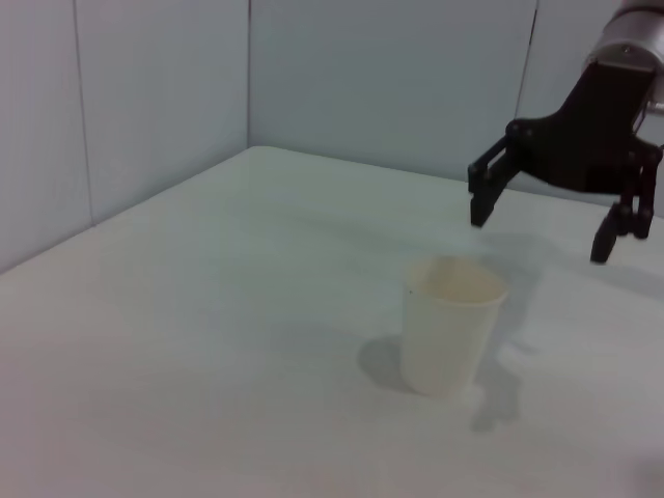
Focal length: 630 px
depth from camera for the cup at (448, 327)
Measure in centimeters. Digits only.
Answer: 40
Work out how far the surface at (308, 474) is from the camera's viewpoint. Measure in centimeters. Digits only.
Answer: 36
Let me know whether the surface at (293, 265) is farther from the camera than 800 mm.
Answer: No
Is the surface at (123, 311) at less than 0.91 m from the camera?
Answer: Yes
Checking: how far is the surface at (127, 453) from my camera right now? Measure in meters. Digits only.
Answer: 0.36
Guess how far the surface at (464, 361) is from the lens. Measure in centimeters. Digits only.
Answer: 42
